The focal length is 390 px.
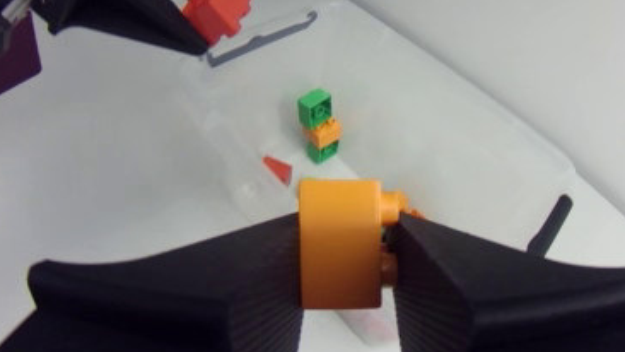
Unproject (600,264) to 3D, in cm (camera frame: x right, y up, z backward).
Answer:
(35.9, -12.9, -39.0)

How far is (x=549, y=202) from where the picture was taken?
260 millimetres

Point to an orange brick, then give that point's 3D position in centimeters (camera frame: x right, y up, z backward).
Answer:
[342,241], at (0.7, -1.6, -9.1)

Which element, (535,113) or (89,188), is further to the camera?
(535,113)

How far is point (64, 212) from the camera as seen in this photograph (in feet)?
1.258

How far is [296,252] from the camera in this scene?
0.284 feet

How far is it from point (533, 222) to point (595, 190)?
11.89 inches

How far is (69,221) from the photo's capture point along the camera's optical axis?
378 mm

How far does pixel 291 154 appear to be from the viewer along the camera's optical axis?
1.515 ft

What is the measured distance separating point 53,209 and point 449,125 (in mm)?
436

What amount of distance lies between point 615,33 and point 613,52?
0.083 ft

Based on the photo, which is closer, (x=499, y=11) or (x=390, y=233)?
(x=390, y=233)

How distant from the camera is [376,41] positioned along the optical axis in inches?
13.22

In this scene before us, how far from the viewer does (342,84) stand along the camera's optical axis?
0.396 meters

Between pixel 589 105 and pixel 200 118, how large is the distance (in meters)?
0.485

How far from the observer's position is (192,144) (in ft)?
1.499

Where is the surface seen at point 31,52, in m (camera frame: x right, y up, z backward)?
(-0.504, 0.190, -0.529)

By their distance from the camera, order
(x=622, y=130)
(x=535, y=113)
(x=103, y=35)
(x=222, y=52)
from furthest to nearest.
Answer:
(x=103, y=35) → (x=535, y=113) → (x=622, y=130) → (x=222, y=52)
